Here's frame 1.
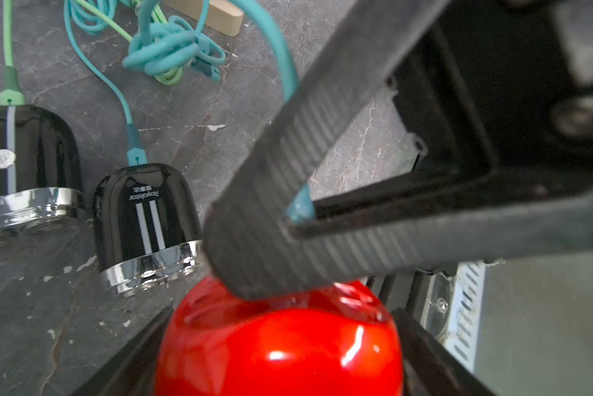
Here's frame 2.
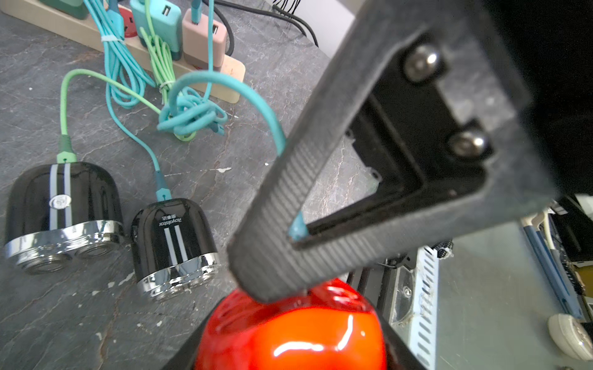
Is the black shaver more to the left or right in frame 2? left
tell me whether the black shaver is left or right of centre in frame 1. left
